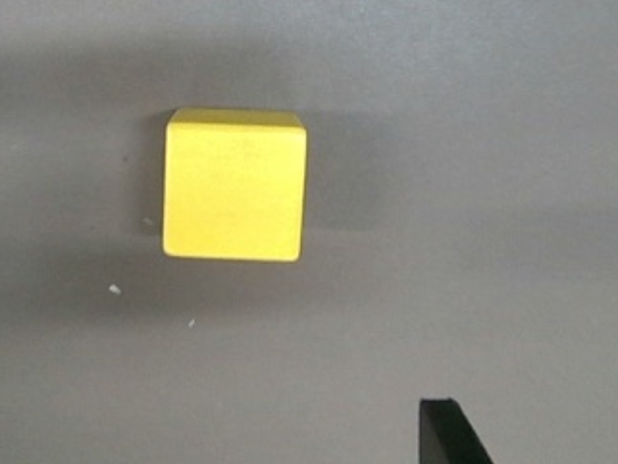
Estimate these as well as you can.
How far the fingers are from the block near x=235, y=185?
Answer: 11 cm
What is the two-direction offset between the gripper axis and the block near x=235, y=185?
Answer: 1 cm to the right / 3 cm up
